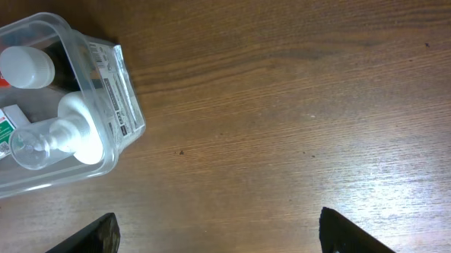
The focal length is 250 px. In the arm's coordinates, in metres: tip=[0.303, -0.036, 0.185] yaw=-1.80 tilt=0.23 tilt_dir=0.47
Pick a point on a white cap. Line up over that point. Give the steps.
White cap: at (26, 65)
Spot straight below the gripper: (235, 124)
Error right in the image ≈ -0.146 m
Error up in the image ≈ 0.062 m
Image right, in the arm's axes = (cos(yaw), sin(yaw)) = (cos(-1.80), sin(-1.80)) = (-0.227, -0.974)
Image up, in the arm's axes = (-sin(yaw), cos(yaw)) = (0.974, -0.227)
Move = error right × image right + error up × image up = -0.146 × (-0.227, -0.974) + 0.062 × (0.974, -0.227) = (0.094, 0.128) m
Goal = tip + move = (0.303, -0.036) + (0.094, 0.128) = (0.397, 0.092) m
Length of the move = √(0.094² + 0.128²) = 0.159 m
Already lined up (within 0.02 m)? 0.159 ≥ 0.02, so no
